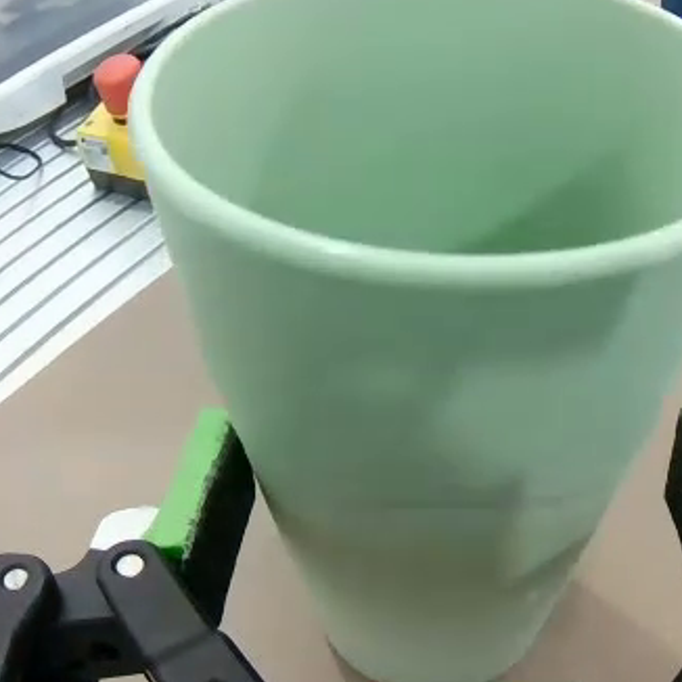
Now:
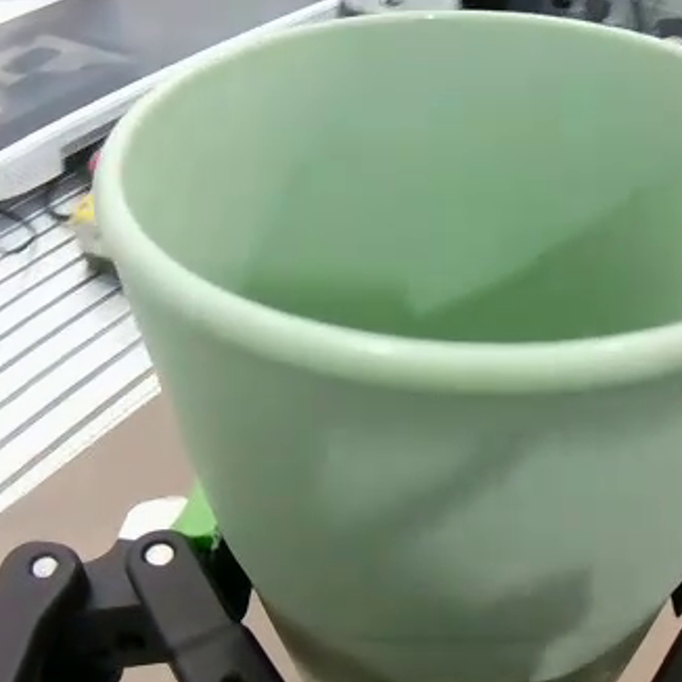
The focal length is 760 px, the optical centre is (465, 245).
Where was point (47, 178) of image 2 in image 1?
[50, 108]
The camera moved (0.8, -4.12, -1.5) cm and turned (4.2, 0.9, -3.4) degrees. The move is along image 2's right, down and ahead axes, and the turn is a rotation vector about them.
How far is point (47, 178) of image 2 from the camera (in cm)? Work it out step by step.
Match in image 1: (50, 108)
Lens distortion: too large to triangulate
Depth by eye ≈ 64.7 cm
